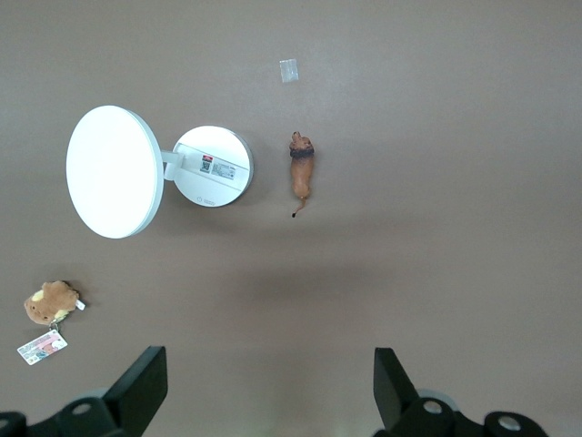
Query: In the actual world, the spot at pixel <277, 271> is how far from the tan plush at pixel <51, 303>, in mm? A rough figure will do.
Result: Roughly 376 millimeters
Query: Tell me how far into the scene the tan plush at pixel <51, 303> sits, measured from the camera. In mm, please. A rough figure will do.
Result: Roughly 573 millimeters
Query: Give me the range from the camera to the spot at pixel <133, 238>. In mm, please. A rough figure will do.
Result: Roughly 574 millimeters
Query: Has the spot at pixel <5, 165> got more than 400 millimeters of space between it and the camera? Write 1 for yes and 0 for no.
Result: 1
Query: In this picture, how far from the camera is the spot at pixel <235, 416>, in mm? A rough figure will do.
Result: Roughly 637 millimeters
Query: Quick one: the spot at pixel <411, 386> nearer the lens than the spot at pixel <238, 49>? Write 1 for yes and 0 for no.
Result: 1
